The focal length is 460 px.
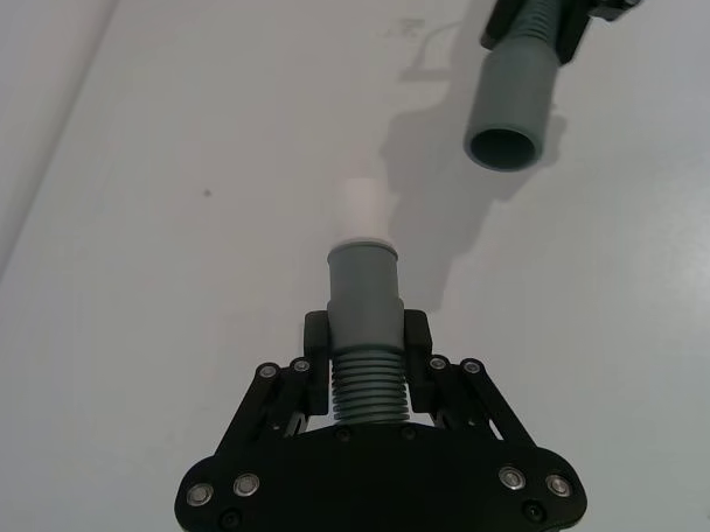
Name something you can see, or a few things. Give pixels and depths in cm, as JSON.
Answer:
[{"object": "socket", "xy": [513, 102], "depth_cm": 15.7}]

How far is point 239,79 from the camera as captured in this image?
371 millimetres

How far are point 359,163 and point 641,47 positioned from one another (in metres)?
0.190

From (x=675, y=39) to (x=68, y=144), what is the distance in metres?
0.461

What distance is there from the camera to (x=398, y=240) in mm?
279

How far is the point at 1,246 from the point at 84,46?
21.7cm

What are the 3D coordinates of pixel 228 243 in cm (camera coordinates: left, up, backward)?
(8.8, 1.6, -31.9)

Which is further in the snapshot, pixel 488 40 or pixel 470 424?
pixel 488 40

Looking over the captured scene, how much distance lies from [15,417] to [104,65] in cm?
30.8

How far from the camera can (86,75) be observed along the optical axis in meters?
0.436

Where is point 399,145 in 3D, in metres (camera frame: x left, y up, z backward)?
(-0.030, 0.080, -0.307)

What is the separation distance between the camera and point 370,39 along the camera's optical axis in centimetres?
34.7

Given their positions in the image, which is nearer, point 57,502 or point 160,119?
point 57,502

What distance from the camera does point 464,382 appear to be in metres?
0.144

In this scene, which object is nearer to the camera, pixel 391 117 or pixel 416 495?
pixel 416 495

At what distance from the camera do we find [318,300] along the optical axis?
11.12 inches

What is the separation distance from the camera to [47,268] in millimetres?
352

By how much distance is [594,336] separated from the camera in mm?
236
